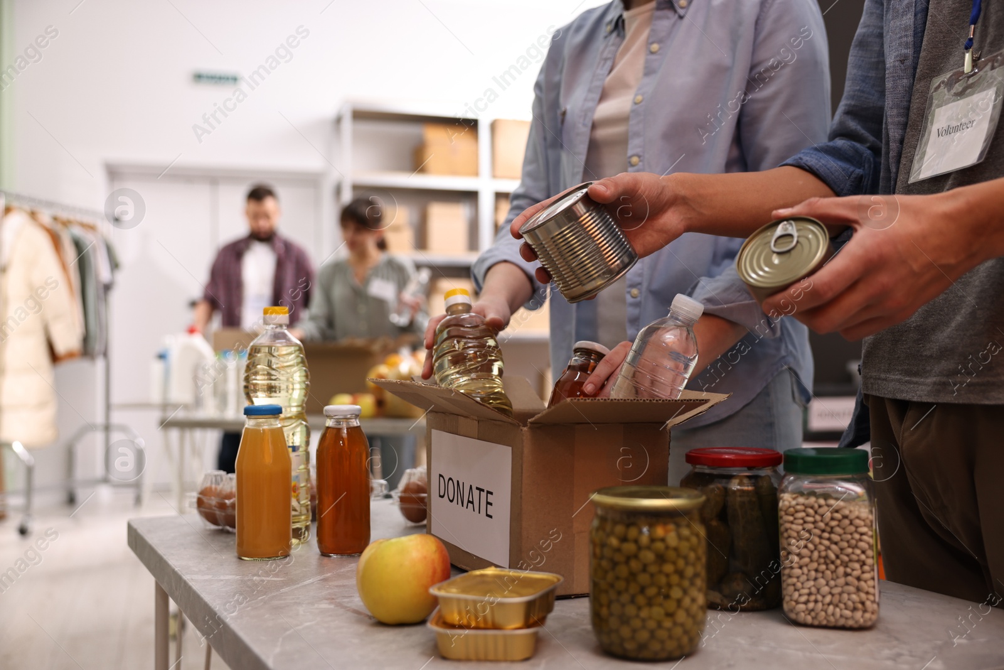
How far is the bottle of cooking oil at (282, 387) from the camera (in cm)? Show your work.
Edge pixels: (288, 308), (291, 521)
Real size ≈ 30.4 cm
Size in pixels = sqrt((291 - 288)^2 + (521 - 308)^2) = 213 px
Focal length ≈ 800 px
Distance from the camera = focal length * real size / size in pixels = 800 * 30.4 / 213 = 114.2 cm
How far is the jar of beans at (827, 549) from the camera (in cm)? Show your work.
Edge pixels: (823, 447), (832, 626)
Real size ≈ 16.4 cm
Size in pixels = sqrt((832 - 823)^2 + (626 - 447)^2) = 179 px
Distance from the camera = focal length * real size / size in pixels = 800 * 16.4 / 179 = 73.3 cm
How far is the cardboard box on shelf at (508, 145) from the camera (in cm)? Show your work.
Edge pixels: (511, 119), (507, 178)
Real size ≈ 39.3 cm
Size in pixels = sqrt((511 - 507)^2 + (178 - 119)^2) = 59 px
Distance from the camera = focal length * real size / size in pixels = 800 * 39.3 / 59 = 532.9 cm
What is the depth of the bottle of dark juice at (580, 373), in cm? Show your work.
Edge pixels: (584, 340), (551, 407)
Real size ≈ 8.9 cm
Size in pixels = sqrt((584 - 551)^2 + (407 - 340)^2) = 75 px
Distance from the camera = focal length * real size / size in pixels = 800 * 8.9 / 75 = 94.9 cm
